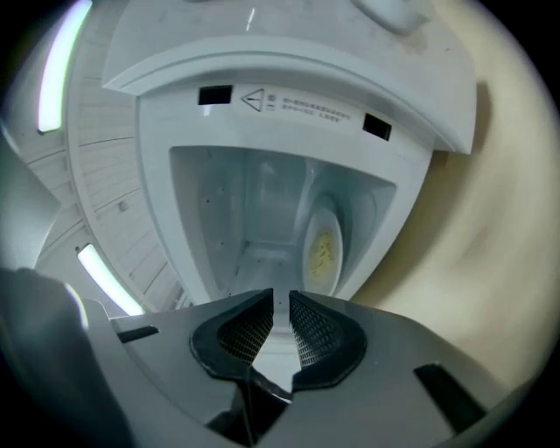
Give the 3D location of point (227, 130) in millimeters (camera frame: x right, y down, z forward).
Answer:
(-33, -57, 69)

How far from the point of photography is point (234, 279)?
301mm

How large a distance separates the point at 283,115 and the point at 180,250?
0.483ft

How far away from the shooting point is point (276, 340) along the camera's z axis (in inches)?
8.24

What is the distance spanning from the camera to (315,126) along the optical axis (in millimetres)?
70

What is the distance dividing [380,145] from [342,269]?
0.152 m

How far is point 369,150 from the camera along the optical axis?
3.00 inches

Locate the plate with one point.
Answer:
(321, 249)

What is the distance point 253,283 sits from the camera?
315 mm

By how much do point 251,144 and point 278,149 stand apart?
17mm

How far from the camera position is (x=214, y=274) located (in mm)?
189

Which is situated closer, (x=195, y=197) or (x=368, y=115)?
(x=368, y=115)

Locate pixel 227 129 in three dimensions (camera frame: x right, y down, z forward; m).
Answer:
(-0.033, -0.057, 0.069)

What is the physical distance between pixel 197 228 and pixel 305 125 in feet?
0.456

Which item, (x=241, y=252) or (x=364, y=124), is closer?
(x=364, y=124)

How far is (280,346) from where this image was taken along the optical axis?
20.8 cm

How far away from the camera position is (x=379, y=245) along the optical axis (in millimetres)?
121

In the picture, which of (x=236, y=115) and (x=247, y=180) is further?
(x=247, y=180)
